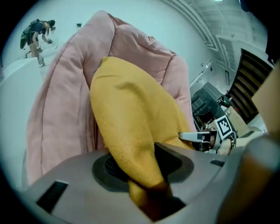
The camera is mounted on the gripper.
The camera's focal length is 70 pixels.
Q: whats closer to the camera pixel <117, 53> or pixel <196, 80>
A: Pixel <117, 53>
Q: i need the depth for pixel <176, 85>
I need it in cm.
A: 37.2 centimeters
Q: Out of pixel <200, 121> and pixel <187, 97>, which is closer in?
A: Pixel <187, 97>
